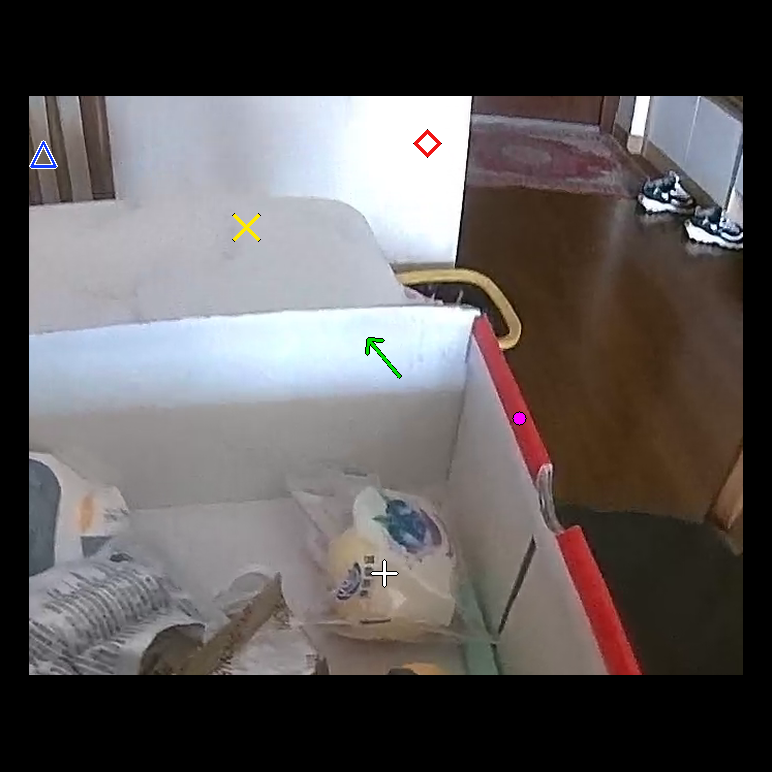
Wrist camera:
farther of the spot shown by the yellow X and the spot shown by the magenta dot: spot shown by the yellow X
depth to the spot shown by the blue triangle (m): 1.159
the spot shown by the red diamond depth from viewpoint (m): 1.327
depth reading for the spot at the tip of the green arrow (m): 0.334
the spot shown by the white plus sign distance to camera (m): 0.294
